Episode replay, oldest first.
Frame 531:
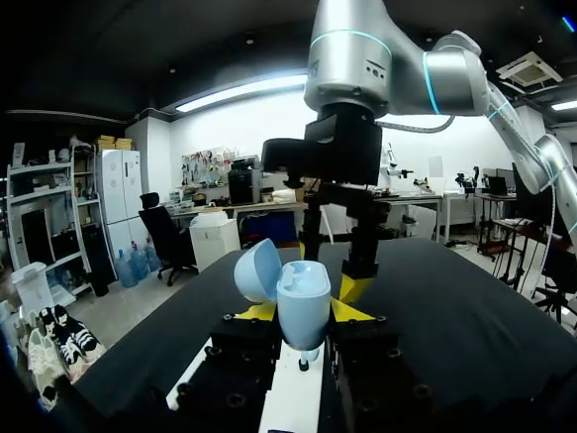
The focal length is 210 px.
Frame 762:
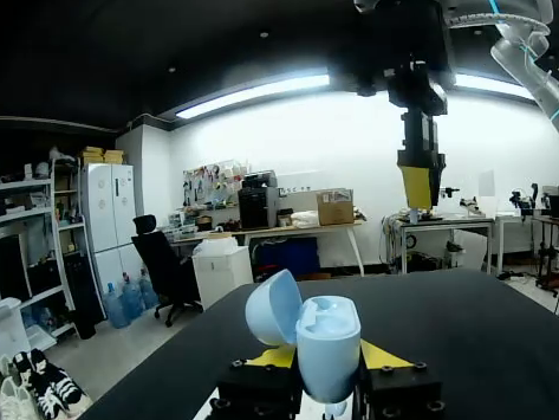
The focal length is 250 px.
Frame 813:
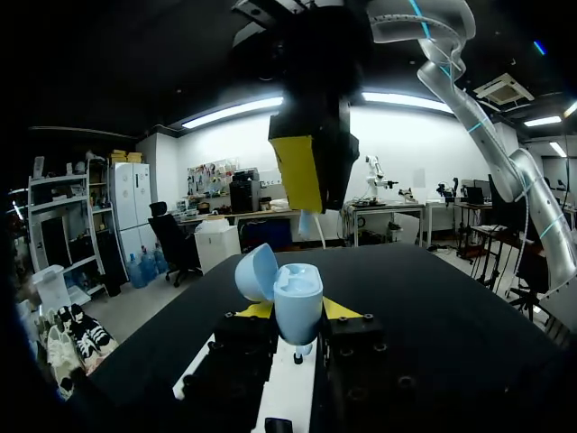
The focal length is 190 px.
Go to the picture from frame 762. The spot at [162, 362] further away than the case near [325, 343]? Yes
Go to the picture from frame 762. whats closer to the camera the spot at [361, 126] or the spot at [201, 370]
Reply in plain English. Pretty sure it's the spot at [201, 370].
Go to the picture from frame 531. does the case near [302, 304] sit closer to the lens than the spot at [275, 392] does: Yes
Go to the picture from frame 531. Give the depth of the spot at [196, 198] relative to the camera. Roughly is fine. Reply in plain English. Depth: 3271 millimetres.
